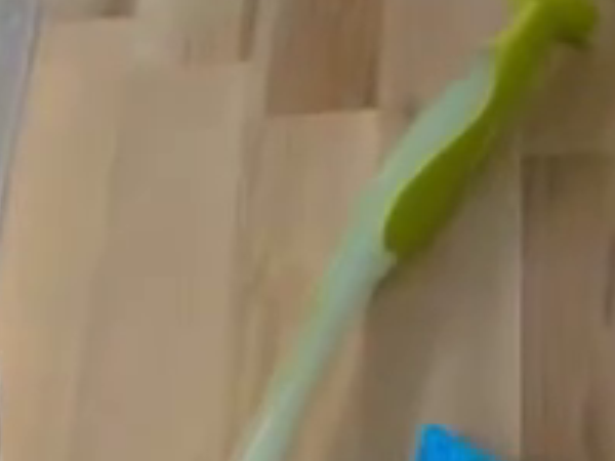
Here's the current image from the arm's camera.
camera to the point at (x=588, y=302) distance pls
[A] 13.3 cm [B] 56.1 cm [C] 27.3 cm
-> C
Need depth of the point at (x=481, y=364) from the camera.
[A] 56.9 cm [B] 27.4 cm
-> B
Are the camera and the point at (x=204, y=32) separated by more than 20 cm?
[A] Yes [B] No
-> A
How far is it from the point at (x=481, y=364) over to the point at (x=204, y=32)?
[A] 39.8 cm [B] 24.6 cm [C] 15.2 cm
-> C
